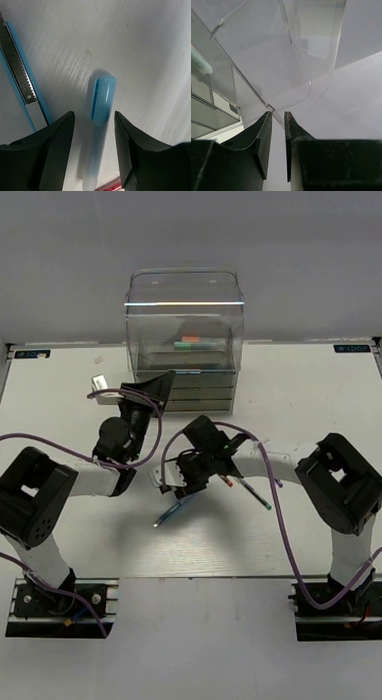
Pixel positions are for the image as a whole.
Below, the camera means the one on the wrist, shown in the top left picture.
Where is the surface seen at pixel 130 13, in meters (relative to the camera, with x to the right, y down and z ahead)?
(0.034, -0.078, 0.148)

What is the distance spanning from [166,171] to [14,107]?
0.13 m

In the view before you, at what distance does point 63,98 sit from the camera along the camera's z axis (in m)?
0.14

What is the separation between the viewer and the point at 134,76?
0.534 feet

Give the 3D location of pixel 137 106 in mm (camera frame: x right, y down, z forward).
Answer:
(47, 12, 171)

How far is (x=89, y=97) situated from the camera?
151 mm

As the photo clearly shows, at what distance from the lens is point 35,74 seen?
13.2 cm

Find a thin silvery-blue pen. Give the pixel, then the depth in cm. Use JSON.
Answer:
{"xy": [103, 99], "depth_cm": 14.2}

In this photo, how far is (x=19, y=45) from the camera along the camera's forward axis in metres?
0.12

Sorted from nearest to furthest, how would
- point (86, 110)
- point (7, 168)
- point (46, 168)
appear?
point (7, 168) → point (46, 168) → point (86, 110)

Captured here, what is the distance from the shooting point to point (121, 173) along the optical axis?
0.10 metres

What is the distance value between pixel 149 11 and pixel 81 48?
7.9 centimetres

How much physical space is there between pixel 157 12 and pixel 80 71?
101 mm

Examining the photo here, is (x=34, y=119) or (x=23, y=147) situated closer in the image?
(x=23, y=147)

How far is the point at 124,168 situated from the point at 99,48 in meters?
0.10

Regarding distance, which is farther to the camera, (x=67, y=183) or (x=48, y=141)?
(x=67, y=183)

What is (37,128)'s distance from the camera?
138 millimetres

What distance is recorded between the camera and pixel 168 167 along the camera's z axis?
40 millimetres
